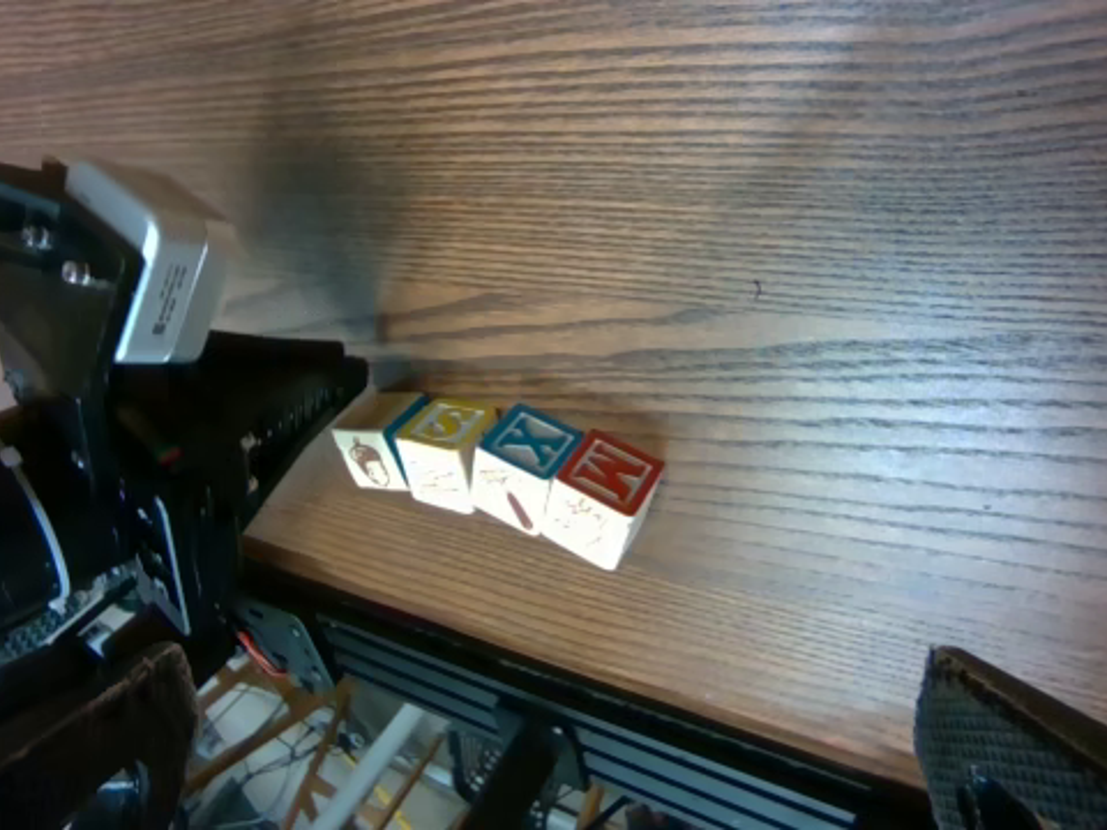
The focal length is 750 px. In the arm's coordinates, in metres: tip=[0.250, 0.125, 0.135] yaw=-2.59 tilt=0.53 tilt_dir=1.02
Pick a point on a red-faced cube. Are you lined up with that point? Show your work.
Red-faced cube: pixel (607, 480)
Going straight down, the gripper lands at: (813, 248)
Gap right in the picture ≈ -0.046 m
Gap up in the picture ≈ -0.088 m
Picture right, in the arm's axes = (cos(yaw), sin(yaw)) = (cos(-2.59), sin(-2.59)) = (-0.852, -0.524)
Picture up, in the arm's axes = (-sin(yaw), cos(yaw)) = (0.524, -0.852)
Move = gap right * picture right + gap up * picture up = -0.046 * (-0.852, -0.524) + (-0.088) * (0.524, -0.852) = (-0.007, 0.099) m
Goal = tip + move = (0.250, 0.125) + (-0.007, 0.099) = (0.243, 0.224) m
Distance to move = sqrt((-0.007)^2 + 0.099^2) = 0.099 m
Lined up (within 0.02 m)? 0.099 >= 0.02, so no
